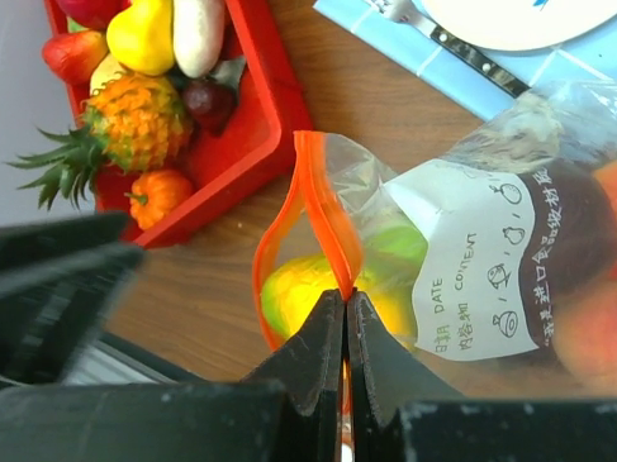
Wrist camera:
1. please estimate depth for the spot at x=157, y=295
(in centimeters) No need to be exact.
roughly 67 centimeters
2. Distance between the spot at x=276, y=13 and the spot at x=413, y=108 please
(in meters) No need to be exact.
roughly 0.20 meters
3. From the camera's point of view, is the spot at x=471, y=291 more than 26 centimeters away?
nope
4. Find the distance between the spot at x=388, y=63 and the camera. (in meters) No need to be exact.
roughly 0.44 meters
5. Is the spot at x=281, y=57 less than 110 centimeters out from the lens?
yep
